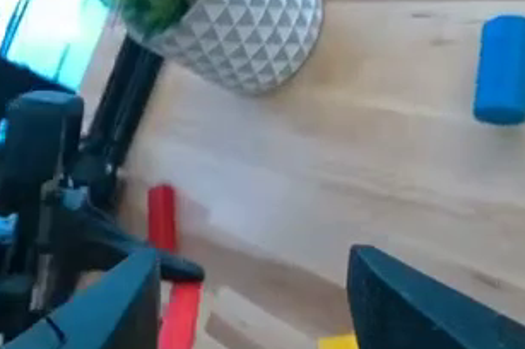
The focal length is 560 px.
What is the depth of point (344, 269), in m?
0.409
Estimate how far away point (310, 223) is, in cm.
44.3
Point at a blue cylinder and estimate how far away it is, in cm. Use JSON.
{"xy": [507, 62], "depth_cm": 33.9}
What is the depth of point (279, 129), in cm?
49.9
